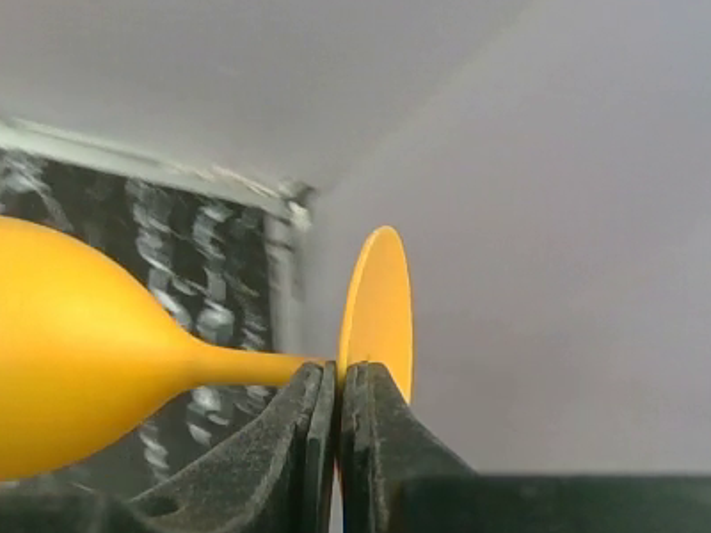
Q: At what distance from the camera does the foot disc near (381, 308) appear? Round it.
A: Around 18 cm
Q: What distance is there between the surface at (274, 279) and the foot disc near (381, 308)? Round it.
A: Around 48 cm
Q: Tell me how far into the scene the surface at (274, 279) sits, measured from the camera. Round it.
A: Around 65 cm
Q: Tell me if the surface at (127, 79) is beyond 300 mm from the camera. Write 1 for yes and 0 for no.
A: 1
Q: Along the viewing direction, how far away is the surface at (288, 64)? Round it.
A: Around 57 cm
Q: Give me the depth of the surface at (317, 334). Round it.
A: Around 65 cm
